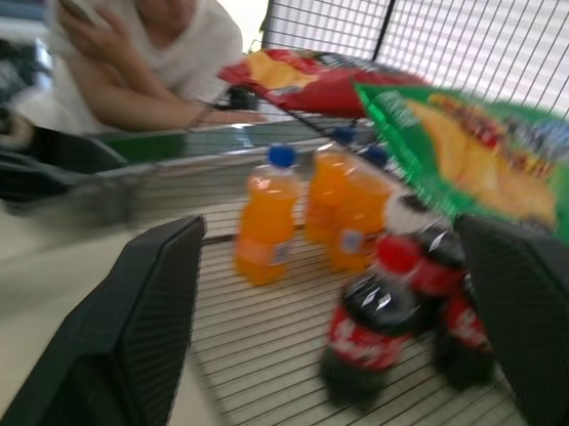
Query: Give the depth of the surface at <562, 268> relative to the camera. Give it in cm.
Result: 6.7 centimetres
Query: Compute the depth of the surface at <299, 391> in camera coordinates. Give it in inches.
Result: 13.5 inches
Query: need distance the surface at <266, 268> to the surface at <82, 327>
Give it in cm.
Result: 36.9 centimetres
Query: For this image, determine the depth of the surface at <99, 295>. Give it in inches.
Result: 2.6 inches
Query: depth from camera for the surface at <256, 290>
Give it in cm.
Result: 44.0 centimetres
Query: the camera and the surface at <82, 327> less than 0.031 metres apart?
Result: no
